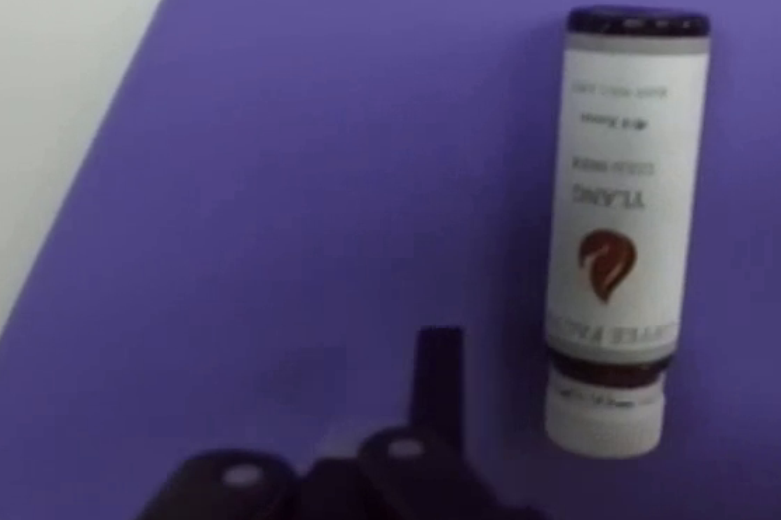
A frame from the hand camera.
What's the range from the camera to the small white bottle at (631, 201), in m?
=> Depth: 0.175 meters.
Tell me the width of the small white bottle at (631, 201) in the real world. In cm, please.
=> I'd say 2.4 centimeters.
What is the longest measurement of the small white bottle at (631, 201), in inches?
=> Maybe 3.2 inches.
